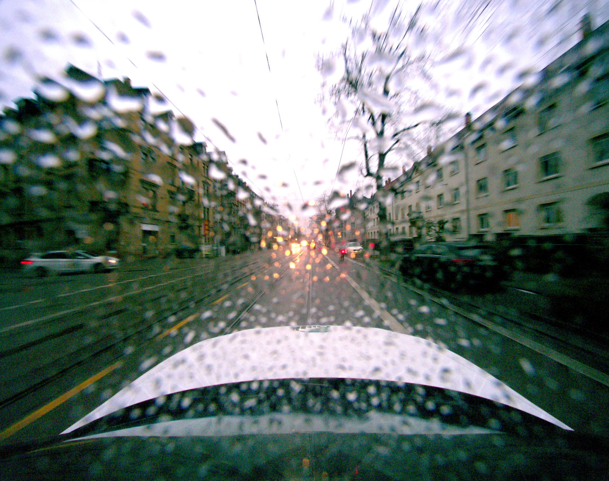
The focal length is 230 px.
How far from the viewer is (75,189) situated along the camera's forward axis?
2100cm

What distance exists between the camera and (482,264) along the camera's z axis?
655 cm

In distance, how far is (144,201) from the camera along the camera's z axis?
87.7 ft

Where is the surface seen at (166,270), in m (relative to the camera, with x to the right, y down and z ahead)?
(-10.56, 2.29, 16.88)

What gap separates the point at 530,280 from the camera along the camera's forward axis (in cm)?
749

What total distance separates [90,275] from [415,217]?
114 feet

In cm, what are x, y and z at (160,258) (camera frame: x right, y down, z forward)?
(-1648, 217, 2529)

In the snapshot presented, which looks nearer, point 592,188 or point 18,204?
point 592,188

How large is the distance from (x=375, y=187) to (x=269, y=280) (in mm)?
9135

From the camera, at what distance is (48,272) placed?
13.9 meters

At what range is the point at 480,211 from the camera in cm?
2000

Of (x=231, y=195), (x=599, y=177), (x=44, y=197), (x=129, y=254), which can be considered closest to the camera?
(x=599, y=177)

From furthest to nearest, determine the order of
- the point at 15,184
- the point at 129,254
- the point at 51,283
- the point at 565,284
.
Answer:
the point at 15,184 > the point at 129,254 > the point at 51,283 > the point at 565,284

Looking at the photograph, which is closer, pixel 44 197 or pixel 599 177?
pixel 599 177

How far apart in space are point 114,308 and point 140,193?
21.5 m

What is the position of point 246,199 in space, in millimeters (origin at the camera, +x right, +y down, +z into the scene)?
(-16672, -10448, 61366)

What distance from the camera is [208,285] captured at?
9081mm

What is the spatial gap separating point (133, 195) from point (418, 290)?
2573 centimetres

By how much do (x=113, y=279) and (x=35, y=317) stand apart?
8066 mm

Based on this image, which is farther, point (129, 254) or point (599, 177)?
point (129, 254)

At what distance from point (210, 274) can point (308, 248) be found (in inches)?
1434

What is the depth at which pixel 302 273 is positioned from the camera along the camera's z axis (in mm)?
11844

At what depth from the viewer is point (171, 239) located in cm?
2866
